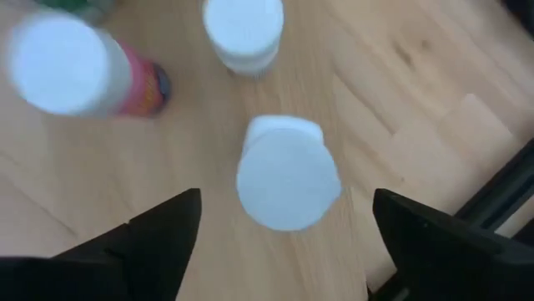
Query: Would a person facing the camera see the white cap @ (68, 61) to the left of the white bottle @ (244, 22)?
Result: no
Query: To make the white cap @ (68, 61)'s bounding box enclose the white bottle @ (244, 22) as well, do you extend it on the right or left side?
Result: right
